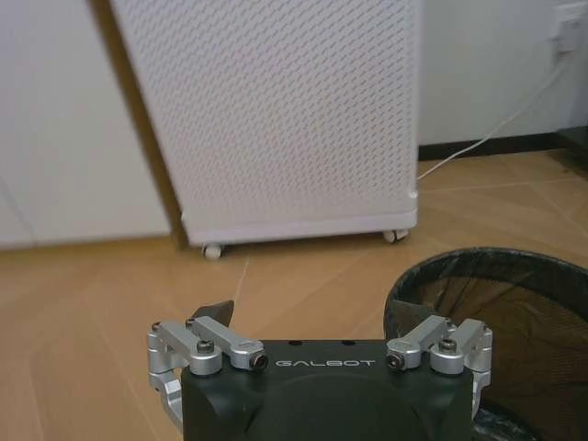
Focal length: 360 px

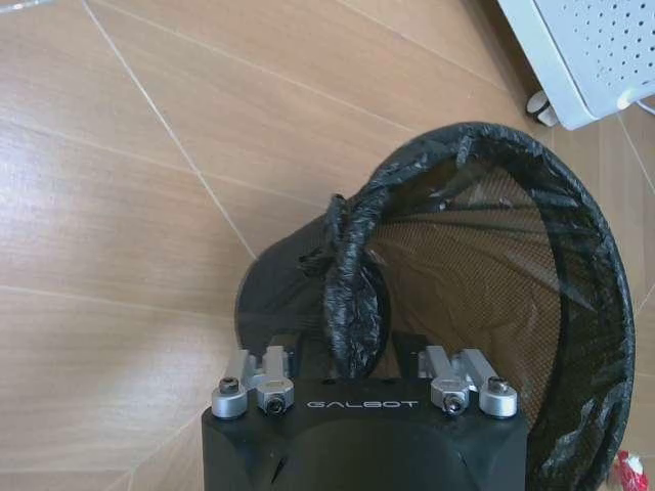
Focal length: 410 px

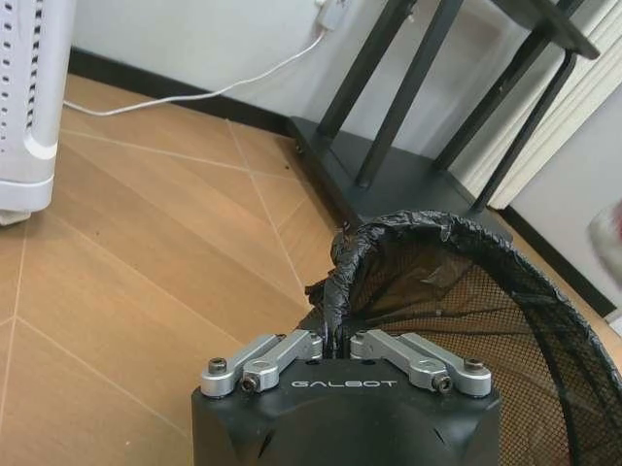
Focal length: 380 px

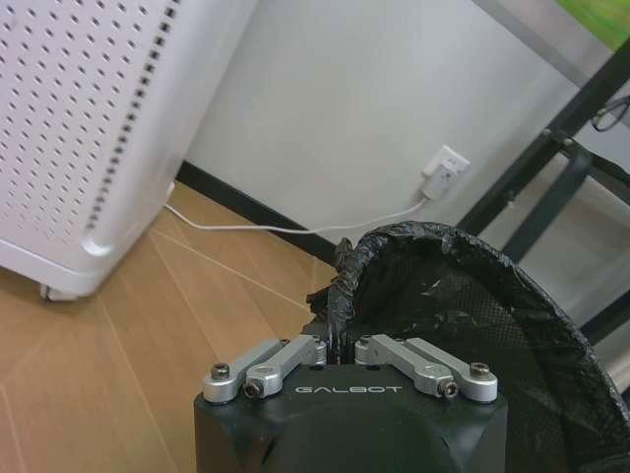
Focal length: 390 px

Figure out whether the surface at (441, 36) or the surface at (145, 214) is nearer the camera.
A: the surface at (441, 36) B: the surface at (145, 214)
B
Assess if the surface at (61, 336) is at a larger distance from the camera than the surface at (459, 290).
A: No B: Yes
B
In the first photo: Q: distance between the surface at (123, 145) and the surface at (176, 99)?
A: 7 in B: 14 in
A
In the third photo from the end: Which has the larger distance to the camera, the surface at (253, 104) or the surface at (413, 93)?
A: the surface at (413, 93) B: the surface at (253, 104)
A
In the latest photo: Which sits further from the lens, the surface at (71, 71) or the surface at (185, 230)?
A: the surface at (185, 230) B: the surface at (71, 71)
A
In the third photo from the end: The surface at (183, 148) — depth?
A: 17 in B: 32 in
A
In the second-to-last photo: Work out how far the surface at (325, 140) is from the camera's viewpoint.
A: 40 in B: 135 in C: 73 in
A
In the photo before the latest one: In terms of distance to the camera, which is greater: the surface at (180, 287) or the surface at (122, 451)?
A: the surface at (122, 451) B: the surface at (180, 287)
B
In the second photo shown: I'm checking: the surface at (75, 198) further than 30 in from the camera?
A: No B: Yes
A
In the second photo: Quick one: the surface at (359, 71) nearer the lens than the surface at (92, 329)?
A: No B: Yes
A
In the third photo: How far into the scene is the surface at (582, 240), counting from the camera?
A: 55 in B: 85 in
A
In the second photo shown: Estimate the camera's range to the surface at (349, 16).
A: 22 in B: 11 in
A
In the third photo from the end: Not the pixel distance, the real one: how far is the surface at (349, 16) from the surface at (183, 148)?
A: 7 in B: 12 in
B
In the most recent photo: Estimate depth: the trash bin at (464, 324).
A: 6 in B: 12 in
B
